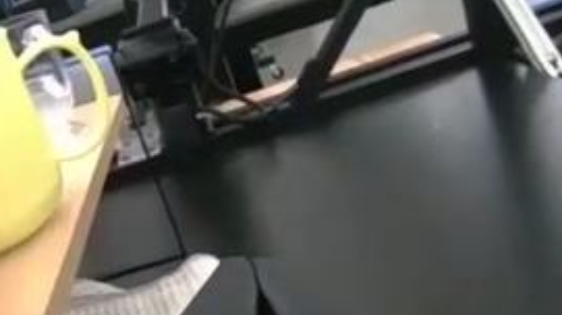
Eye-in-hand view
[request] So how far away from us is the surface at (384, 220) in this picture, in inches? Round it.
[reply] 20 inches
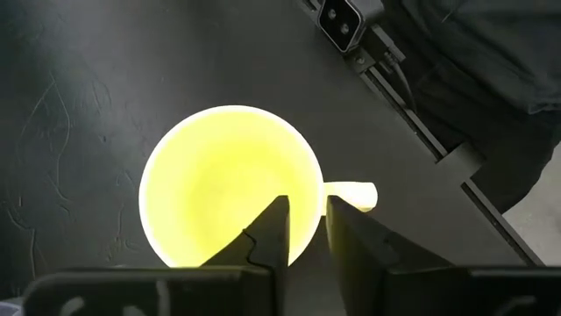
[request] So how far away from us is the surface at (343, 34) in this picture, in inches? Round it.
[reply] 10 inches
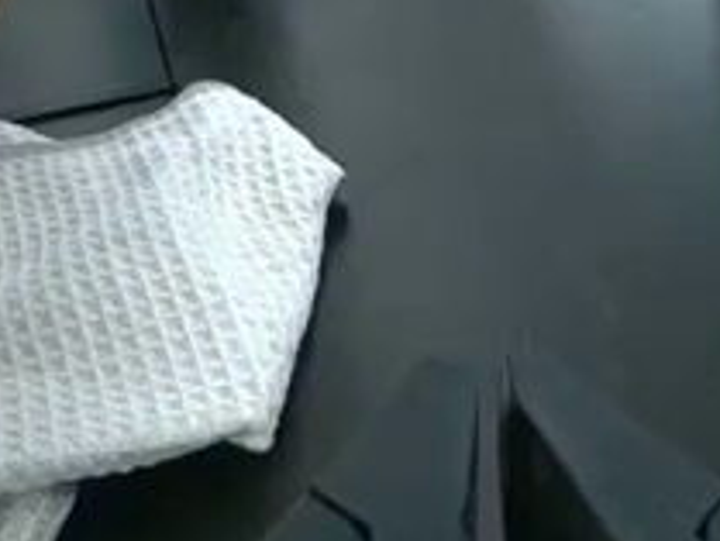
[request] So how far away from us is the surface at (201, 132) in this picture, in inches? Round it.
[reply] 15 inches
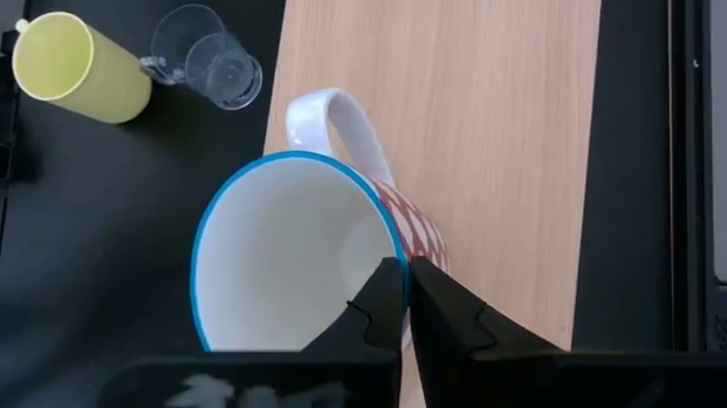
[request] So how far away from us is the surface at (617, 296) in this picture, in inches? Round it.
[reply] 13 inches
